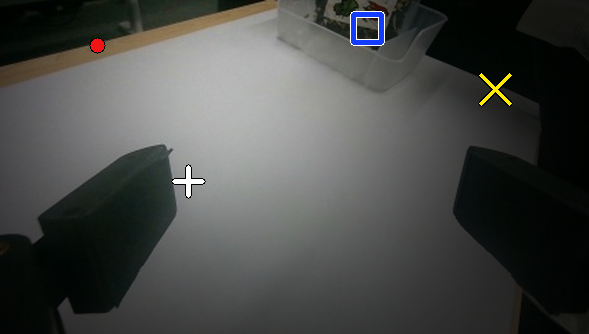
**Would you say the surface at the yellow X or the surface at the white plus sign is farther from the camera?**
That's the surface at the yellow X.

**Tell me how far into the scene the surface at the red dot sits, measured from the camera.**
That's 405 mm.

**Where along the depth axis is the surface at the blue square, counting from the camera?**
Approximately 448 mm.

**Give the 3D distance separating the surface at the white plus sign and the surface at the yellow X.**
Around 533 mm, point to point.

